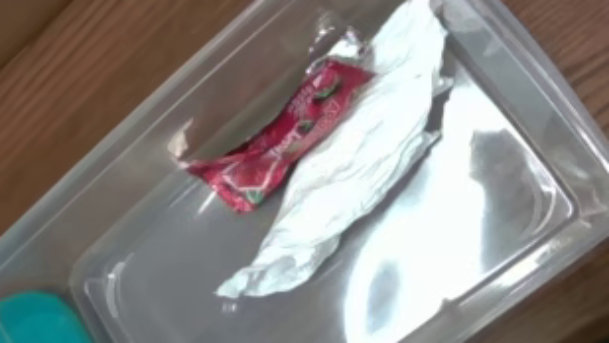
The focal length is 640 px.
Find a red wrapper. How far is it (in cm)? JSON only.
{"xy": [245, 174], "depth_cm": 39.2}
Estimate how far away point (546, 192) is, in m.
0.37
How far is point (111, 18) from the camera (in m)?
0.46
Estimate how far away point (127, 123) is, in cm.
33.1
